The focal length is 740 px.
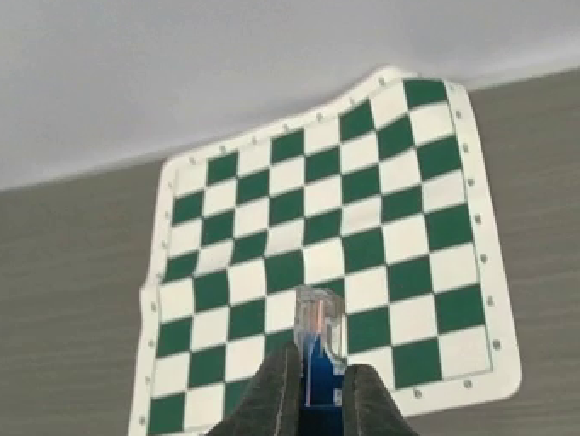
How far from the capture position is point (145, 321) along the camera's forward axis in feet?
2.264

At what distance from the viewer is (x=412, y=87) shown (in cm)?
68.5

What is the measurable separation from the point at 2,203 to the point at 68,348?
0.273 metres

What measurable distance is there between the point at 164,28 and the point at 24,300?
32.3cm

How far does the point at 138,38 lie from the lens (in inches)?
27.82

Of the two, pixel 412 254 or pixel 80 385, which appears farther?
pixel 80 385

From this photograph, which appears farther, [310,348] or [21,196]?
[21,196]

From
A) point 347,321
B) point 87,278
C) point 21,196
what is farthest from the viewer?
point 21,196

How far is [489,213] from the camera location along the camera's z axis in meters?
0.578

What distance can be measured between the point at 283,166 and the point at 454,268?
0.221 meters

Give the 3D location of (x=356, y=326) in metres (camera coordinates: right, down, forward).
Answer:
(0.053, 0.086, 0.578)

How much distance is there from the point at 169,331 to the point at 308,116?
0.247m

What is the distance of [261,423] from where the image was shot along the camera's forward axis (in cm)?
10.3

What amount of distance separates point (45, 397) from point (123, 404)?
9.8cm

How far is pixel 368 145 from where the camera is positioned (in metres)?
0.679

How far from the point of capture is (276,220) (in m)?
0.682

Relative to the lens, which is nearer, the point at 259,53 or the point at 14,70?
the point at 259,53

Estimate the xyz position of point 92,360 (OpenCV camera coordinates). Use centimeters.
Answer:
(-18.5, 13.5, 69.5)

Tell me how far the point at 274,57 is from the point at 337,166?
117 millimetres

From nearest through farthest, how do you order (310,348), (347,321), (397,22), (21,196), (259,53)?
(310,348), (347,321), (397,22), (259,53), (21,196)

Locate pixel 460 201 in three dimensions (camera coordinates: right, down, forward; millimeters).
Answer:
(139, -12, 597)

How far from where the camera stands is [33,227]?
2.806ft

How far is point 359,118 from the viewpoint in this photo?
2.310 feet
